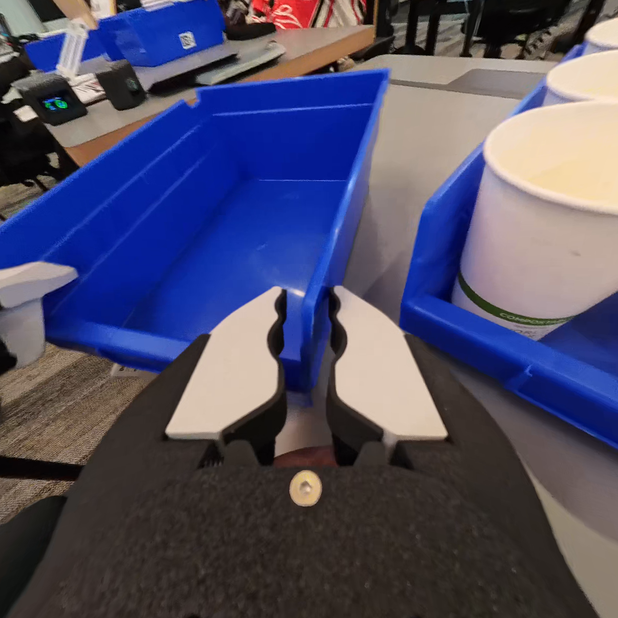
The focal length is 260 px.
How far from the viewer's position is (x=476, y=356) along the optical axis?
0.449 ft

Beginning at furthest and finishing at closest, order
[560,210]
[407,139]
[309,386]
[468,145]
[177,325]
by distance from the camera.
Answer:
[407,139]
[468,145]
[177,325]
[309,386]
[560,210]

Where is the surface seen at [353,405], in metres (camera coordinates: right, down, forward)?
(0.012, 0.026, 0.069)

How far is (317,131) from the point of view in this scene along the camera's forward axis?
11.16 inches

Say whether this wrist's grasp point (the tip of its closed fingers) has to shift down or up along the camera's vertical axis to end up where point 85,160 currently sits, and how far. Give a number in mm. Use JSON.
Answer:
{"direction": "up", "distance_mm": 238}

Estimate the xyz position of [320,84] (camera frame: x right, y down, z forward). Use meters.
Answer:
(0.011, -0.219, 0.253)

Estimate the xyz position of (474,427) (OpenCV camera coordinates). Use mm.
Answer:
(41, 29, 64)

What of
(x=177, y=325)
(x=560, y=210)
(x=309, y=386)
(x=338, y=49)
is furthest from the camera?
(x=338, y=49)

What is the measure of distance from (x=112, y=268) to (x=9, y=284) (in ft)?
0.25

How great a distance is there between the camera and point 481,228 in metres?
0.13

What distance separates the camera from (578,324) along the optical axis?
17.5 cm

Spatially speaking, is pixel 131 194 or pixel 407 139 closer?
pixel 131 194

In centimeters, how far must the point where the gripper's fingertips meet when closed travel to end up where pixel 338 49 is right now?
76.6

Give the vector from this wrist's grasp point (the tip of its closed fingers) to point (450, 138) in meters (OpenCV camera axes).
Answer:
(0.193, -0.223, 0.210)

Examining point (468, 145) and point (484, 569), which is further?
point (468, 145)

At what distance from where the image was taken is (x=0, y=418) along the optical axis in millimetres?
1046

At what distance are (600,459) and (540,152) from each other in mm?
159

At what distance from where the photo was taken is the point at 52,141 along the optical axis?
1.49 m

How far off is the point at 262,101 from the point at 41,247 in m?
0.25

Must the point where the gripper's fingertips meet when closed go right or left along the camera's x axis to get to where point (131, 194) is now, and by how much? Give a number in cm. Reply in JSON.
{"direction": "left", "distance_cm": 15.8}

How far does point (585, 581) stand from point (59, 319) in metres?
0.32

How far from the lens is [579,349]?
16.5 cm

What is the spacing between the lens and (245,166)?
34.4 centimetres

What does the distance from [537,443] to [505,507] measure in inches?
5.09

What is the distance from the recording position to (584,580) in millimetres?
110

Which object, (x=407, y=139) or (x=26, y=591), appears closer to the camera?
(x=26, y=591)
